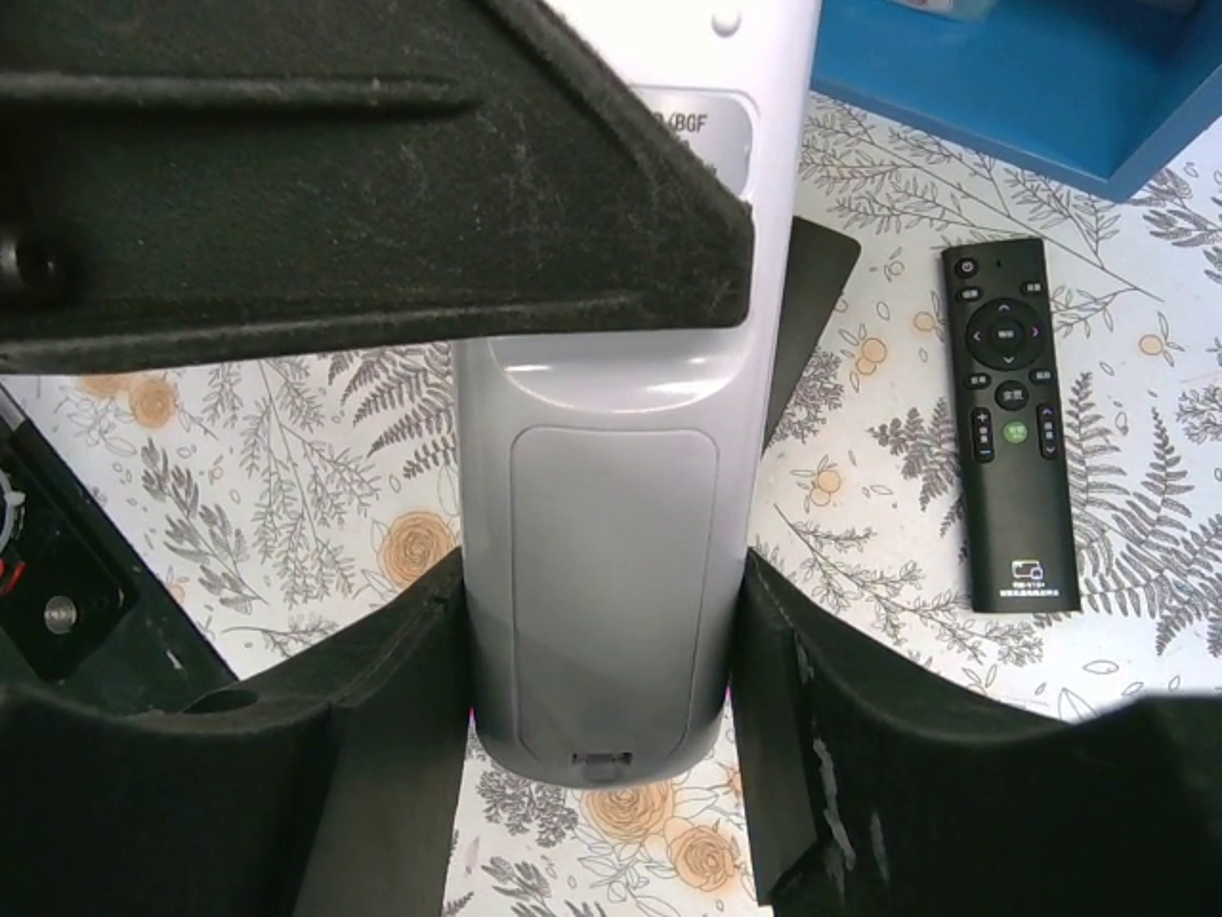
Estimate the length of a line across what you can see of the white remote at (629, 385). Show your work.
Actual size ≈ 4.1 cm
Opposite edges: (455, 362), (765, 403)
Size in pixels = √((765 - 455)² + (403 - 362)²) = 313 px
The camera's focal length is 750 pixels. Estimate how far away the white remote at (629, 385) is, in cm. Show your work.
Distance from the camera = focal length × actual size / size in pixels = 750 × 4.1 / 313 = 9.8 cm
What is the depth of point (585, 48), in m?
0.071
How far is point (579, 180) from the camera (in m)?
0.076
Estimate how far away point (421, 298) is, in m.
0.079
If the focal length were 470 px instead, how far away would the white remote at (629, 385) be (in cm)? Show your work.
Distance from the camera = focal length × actual size / size in pixels = 470 × 4.1 / 313 = 6.2 cm
